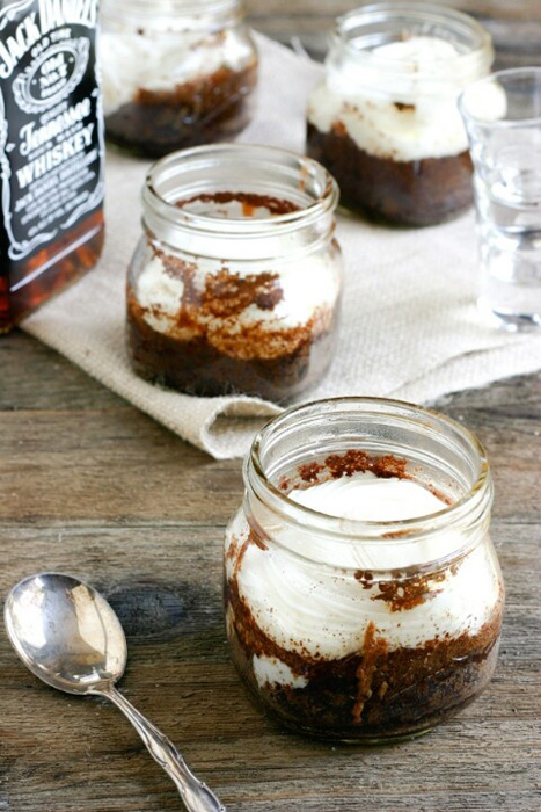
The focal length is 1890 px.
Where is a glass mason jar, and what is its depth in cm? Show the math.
Pixel: (364, 570)
Endpoints: (364, 398), (364, 741)
Apparent span = 741 - 398 = 343 px
Physical span ≈ 10.4 cm
Distance from the camera = focal length × physical span / apparent span = 1890 × 10.4 / 343 = 57.3 cm
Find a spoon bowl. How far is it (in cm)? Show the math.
Pixel: (65, 632)
Endpoints: (15, 586), (116, 680)
Apparent span = √((116 - 15)² + (680 - 586)²) = 138 px
Physical span ≈ 4.5 cm
Distance from the camera = focal length × physical span / apparent span = 1890 × 4.5 / 138 = 61.6 cm
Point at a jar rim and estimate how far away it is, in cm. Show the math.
Pixel: (358, 526)
Endpoints: (245, 468), (490, 491)
Apparent span = √((490 - 245)² + (491 - 468)²) = 246 px
Physical span ≈ 7.3 cm
Distance from the camera = focal length × physical span / apparent span = 1890 × 7.3 / 246 = 56.1 cm
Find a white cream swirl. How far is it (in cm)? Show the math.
Pixel: (342, 595)
Endpoints: (228, 574), (497, 579)
Apparent span = √((497 - 228)² + (579 - 574)²) = 269 px
Physical span ≈ 8.1 cm
Distance from the camera = focal length × physical span / apparent span = 1890 × 8.1 / 269 = 56.9 cm
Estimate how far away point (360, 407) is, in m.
0.62
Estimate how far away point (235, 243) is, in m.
0.73
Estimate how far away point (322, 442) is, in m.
0.62
